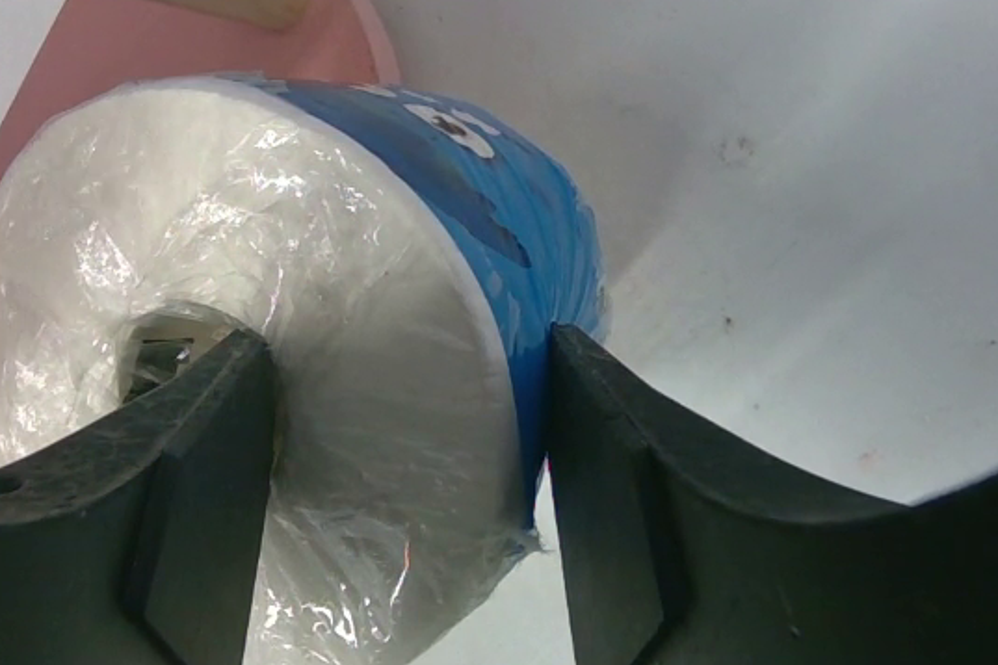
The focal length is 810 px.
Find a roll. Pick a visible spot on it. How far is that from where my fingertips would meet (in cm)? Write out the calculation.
Where the fingertips would meet: pixel (410, 337), depth ≈ 14.9 cm
Roll: pixel (348, 216), depth ≈ 11.7 cm
Forward = object depth - fingertip depth = 11.7 - 14.9 = -3.2 cm
Right of the fingertips ≈ -0.8 cm
Down from the fingertips ≈ -2.1 cm
Straight-line distance = sqrt(forward^2 + right^2 + down^2) = sqrt((-3.2)^2 + (-0.8)^2 + (-2.1)^2) = 3.9 cm
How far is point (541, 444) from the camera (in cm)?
12.8
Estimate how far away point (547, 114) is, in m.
0.270
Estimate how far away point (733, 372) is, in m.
0.248
